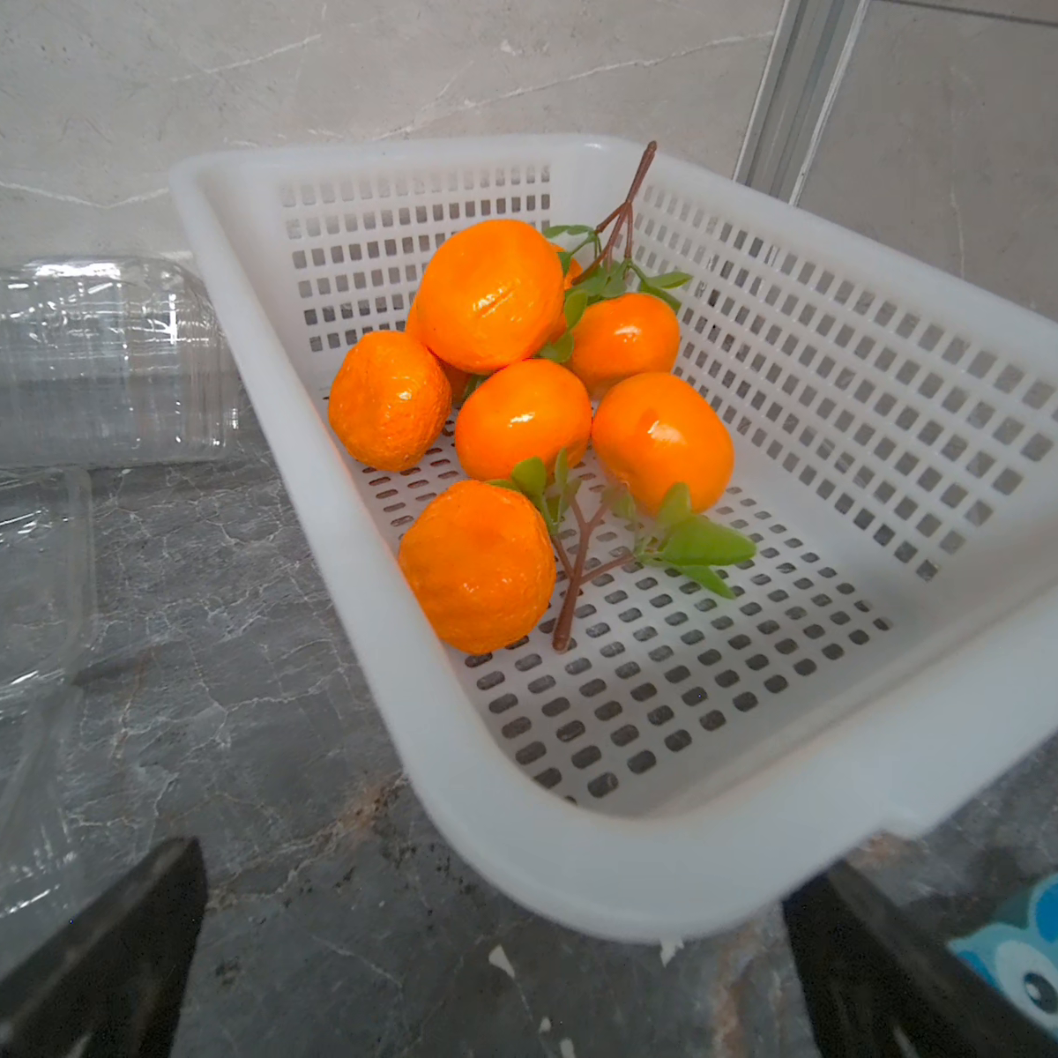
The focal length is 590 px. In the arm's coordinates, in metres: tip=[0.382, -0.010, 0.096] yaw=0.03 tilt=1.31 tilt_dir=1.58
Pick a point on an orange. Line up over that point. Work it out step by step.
Orange: pixel (477, 563)
Going straight down, the gripper lands at: (506, 868)
Offset right in the image ≈ -0.007 m
Offset up in the image ≈ 0.097 m
Image right, in the arm's axes = (cos(yaw), sin(yaw)) = (cos(0.03), sin(0.03)) = (1.000, 0.030)
Image up, in the arm's axes = (-sin(yaw), cos(yaw)) = (-0.030, 1.000)
Move = offset right × image right + offset up × image up = -0.007 × (1.000, 0.030) + 0.097 × (-0.030, 1.000) = (-0.010, 0.097) m
New position = tip + move = (0.382, -0.010) + (-0.010, 0.097) = (0.372, 0.087) m
Length of the move = √((-0.010)² + 0.097²) = 0.098 m
Already lined up (within 0.02 m)? 0.098 ≥ 0.02, so no
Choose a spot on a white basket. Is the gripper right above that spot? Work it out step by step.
White basket: pixel (1001, 501)
Going straight down, the gripper lands at: (506, 868)
Offset right in the image ≈ 0.184 m
Offset up in the image ≈ 0.134 m
Image right, in the arm's axes = (cos(yaw), sin(yaw)) = (cos(0.03), sin(0.03)) = (1.000, 0.030)
Image up, in the arm's axes = (-sin(yaw), cos(yaw)) = (-0.030, 1.000)
Move = offset right × image right + offset up × image up = 0.184 × (1.000, 0.030) + 0.134 × (-0.030, 1.000) = (0.180, 0.140) m
New position = tip + move = (0.382, -0.010) + (0.180, 0.140) = (0.562, 0.130) m
Length of the move = √(0.180² + 0.140²) = 0.228 m
Lined up (within 0.02 m)? 0.228 ≥ 0.02, so no
